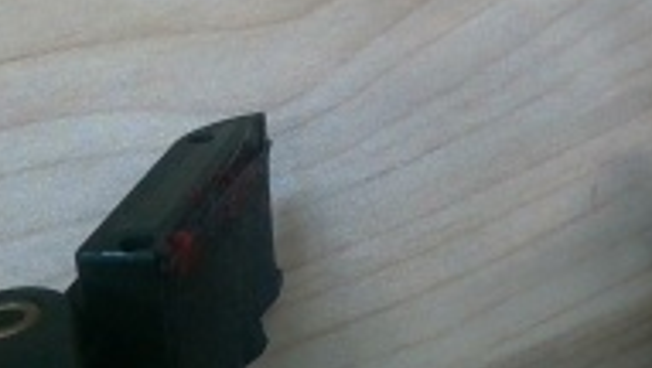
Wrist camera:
[request] Please tell me the depth of the spot at pixel (619,11) as seen from the camera. A rough figure will do.
[reply] 13 cm
[request] The spot at pixel (619,59) and the spot at pixel (619,11): distance? A rough figure will do.
[reply] 1 cm
[request] Give me the range from the camera to the spot at pixel (312,223). A rough figure will do.
[reply] 13 cm
[request] Compute the depth of the spot at pixel (619,59) in camera coordinates. A rough figure will do.
[reply] 13 cm
[request] How far into the scene is the spot at pixel (69,226), counting from the camera? A rough figure will do.
[reply] 13 cm
